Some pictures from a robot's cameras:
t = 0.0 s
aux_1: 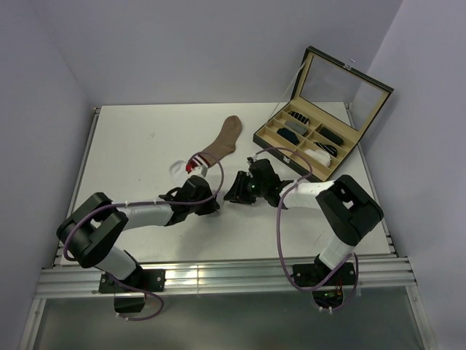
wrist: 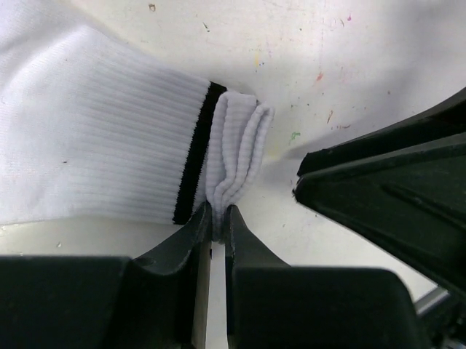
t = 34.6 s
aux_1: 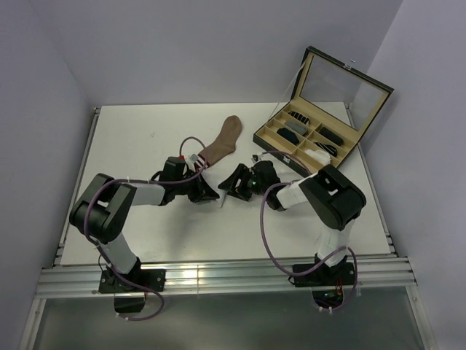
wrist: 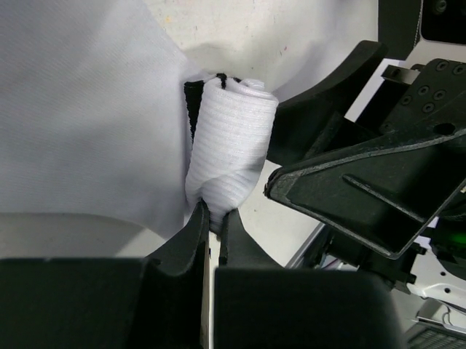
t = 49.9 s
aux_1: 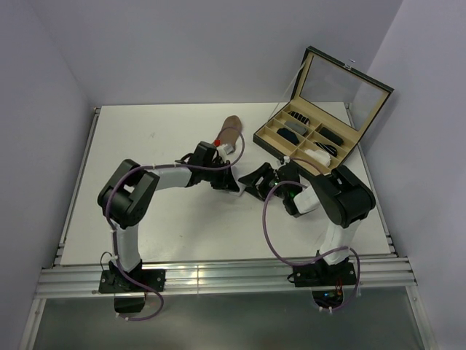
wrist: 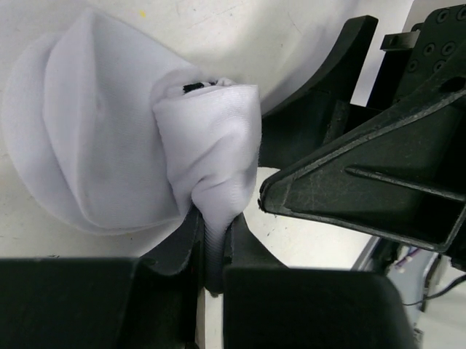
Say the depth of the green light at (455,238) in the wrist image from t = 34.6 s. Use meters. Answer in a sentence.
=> The green light at (455,238) in the wrist image from t = 34.6 s sits 0.232 meters from the camera.
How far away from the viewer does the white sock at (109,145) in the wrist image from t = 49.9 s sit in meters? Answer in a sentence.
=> The camera is separated from the white sock at (109,145) in the wrist image from t = 49.9 s by 0.120 meters.
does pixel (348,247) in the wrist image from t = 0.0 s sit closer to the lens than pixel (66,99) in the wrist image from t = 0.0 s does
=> no
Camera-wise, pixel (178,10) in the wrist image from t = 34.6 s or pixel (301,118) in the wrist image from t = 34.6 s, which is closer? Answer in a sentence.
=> Pixel (178,10) in the wrist image from t = 34.6 s and pixel (301,118) in the wrist image from t = 34.6 s differ in depth, and the closer of them is pixel (178,10) in the wrist image from t = 34.6 s.
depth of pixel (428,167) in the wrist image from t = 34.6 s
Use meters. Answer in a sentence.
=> The camera is separated from pixel (428,167) in the wrist image from t = 34.6 s by 0.136 meters.
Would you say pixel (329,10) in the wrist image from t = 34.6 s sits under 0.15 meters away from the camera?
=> no
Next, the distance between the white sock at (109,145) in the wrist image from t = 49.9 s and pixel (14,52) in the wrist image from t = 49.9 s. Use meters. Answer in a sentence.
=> The straight-line distance between the white sock at (109,145) in the wrist image from t = 49.9 s and pixel (14,52) in the wrist image from t = 49.9 s is 0.044 meters.
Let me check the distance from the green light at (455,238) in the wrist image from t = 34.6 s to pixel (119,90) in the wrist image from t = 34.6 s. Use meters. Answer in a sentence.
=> Taking depth into account, the green light at (455,238) in the wrist image from t = 34.6 s and pixel (119,90) in the wrist image from t = 34.6 s are 0.271 meters apart.
